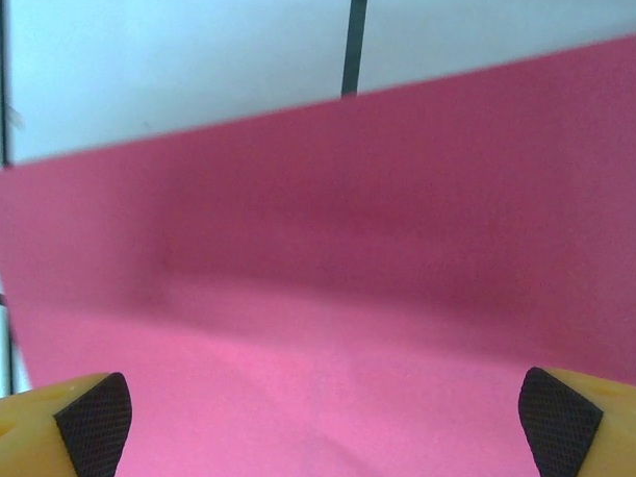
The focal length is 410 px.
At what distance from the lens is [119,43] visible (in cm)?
11.0

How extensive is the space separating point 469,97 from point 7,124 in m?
0.129

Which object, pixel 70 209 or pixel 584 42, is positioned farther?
pixel 70 209

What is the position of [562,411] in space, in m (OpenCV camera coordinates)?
(0.047, 0.033, 0.078)

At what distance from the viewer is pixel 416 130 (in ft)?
0.340

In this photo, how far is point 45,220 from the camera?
122 millimetres

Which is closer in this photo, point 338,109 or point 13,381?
point 338,109

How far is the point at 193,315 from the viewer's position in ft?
0.393

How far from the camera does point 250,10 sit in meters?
0.104

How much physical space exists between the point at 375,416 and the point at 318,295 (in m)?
0.039

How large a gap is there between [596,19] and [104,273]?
0.474 feet

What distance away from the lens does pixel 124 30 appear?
11.0 centimetres

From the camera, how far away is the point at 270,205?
11.1 cm

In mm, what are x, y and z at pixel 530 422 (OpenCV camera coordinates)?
(47, 40, 89)

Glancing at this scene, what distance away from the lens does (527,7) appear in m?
0.096

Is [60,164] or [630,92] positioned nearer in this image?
[630,92]

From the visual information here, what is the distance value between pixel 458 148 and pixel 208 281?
0.076 meters

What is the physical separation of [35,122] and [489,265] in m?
0.133

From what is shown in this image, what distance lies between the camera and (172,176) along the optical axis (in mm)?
114

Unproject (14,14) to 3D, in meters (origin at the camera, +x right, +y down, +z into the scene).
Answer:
(-0.084, -0.062, 0.113)
